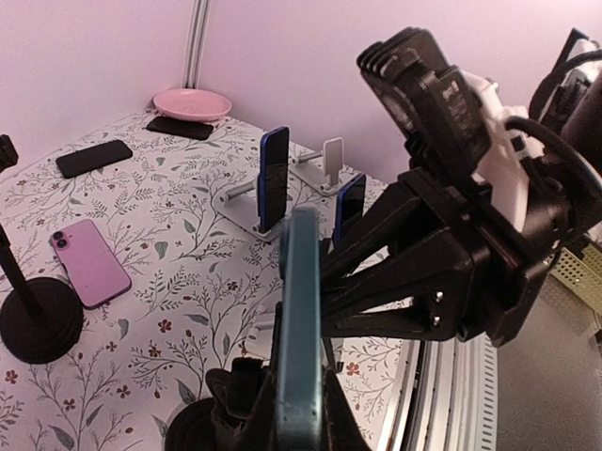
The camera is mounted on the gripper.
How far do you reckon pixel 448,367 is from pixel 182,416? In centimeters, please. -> The distance is about 34.5 cm.
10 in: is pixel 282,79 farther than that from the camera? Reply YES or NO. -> YES.
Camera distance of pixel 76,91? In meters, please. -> Maybe 0.492 m.
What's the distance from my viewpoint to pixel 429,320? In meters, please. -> 0.147 m from the camera.
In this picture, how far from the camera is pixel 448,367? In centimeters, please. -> Its depth is about 38.3 cm.
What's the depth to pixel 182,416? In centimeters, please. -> It's 25.4 cm away.
